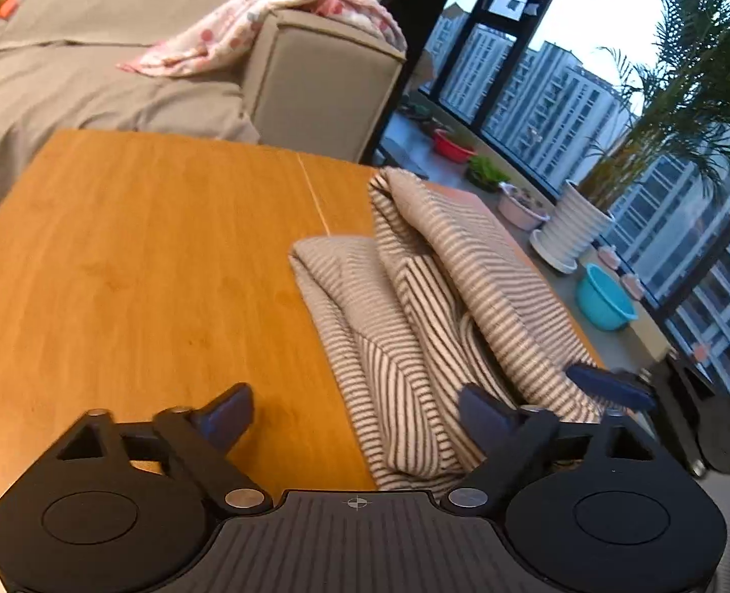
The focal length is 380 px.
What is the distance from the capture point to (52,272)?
0.167 m

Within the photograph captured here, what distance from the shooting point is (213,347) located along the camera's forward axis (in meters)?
0.186

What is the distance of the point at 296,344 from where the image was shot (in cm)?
21.0

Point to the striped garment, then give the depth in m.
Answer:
(431, 316), 0.158 m

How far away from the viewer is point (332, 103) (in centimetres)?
61.0

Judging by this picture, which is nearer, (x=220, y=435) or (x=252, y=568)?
(x=252, y=568)

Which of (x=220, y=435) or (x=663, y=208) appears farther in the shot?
(x=663, y=208)

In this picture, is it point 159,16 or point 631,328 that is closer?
point 159,16

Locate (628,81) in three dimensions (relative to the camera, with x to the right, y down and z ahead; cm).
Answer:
(134.9, -108.5, 133.4)

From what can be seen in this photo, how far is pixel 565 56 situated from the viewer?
1.968m

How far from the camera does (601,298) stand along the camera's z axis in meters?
1.544

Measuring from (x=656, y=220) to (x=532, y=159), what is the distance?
40.91 inches

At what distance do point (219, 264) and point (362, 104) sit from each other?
1.738 feet

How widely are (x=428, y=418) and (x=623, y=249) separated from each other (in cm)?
231.1

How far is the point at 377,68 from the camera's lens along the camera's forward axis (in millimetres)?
583

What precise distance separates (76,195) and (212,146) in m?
0.153

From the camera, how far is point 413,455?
140mm

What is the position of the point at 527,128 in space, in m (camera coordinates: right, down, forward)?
(1.197, -1.227, 2.396)
